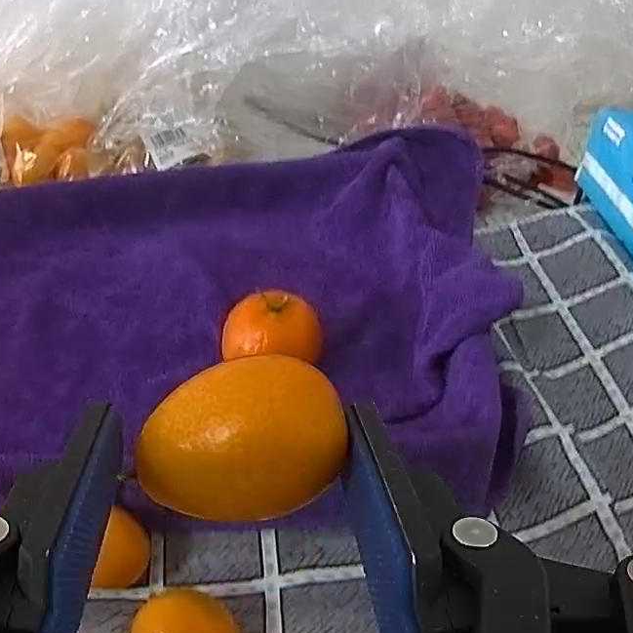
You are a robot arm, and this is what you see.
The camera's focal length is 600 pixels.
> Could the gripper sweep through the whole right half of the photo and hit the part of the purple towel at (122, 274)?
no
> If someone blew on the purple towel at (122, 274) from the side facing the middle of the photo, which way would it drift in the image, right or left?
left
